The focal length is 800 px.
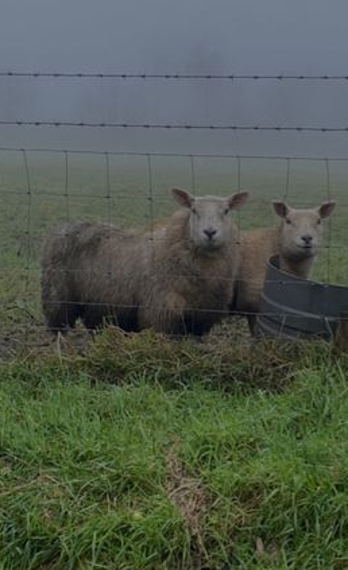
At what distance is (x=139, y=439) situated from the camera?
4.34 metres

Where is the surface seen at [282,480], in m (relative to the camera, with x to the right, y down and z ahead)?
(0.53, 0.95, 3.86)

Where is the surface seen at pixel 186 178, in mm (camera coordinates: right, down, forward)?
(118, -975, 7252)

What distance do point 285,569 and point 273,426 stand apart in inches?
44.2

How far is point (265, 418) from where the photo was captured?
4550mm

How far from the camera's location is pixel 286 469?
3.92 m

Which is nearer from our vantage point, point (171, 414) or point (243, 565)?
point (243, 565)

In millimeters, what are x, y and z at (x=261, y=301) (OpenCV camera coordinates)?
(746, 138, 6793)

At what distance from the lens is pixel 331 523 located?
3712mm

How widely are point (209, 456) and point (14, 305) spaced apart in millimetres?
4703

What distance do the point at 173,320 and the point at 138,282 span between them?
24.9 inches

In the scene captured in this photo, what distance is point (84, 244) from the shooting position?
25.5 feet

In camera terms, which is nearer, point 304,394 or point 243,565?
point 243,565

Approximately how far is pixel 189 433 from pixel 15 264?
6124 millimetres

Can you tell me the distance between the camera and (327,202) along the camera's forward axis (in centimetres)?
731

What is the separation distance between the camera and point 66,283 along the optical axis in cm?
779

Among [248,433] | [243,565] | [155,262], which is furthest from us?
[155,262]

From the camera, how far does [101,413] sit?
15.8 feet

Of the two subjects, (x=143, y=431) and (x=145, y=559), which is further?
(x=143, y=431)

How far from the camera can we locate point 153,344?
5.81 metres

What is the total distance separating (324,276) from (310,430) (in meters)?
6.45

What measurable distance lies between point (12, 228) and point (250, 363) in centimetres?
699

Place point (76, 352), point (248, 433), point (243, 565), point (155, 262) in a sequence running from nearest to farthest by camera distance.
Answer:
point (243, 565), point (248, 433), point (76, 352), point (155, 262)
